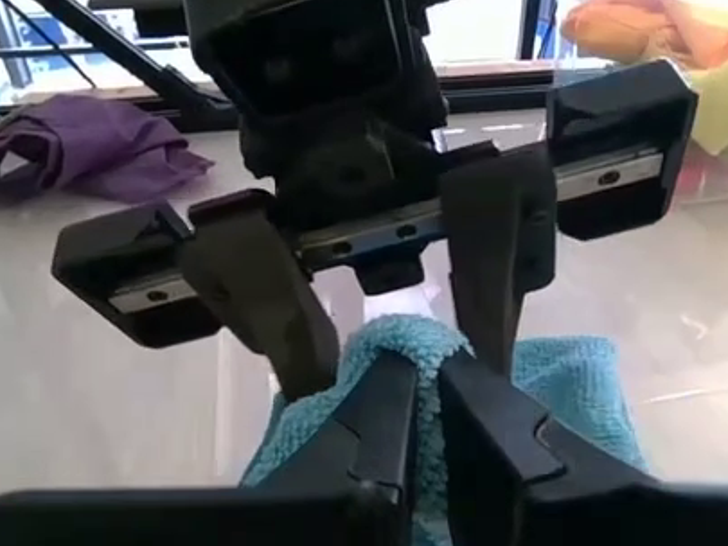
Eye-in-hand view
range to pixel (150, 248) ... 6.3 in
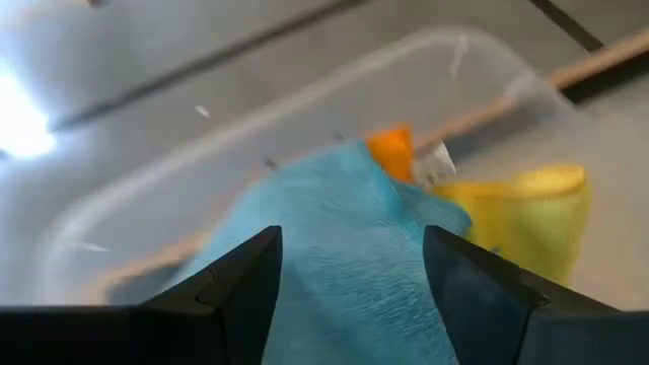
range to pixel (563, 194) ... 5.6 in
